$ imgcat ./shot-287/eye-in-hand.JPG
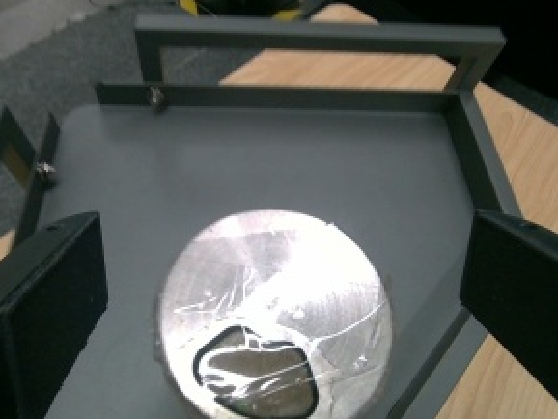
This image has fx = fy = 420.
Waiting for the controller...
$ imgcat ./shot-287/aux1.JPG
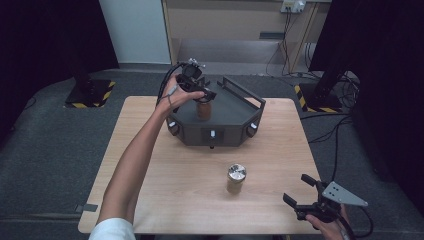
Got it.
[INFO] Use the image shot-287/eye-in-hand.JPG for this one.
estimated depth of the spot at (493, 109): 58.9cm
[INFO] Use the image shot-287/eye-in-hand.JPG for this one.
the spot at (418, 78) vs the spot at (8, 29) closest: The spot at (418, 78)
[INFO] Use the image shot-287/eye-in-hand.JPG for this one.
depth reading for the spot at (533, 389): 40.8cm
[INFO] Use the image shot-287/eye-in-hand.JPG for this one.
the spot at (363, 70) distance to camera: 59.3cm
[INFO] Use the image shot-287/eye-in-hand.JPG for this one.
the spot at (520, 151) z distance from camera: 55.7cm
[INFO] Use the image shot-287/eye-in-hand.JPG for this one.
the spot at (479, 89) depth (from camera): 60.5cm
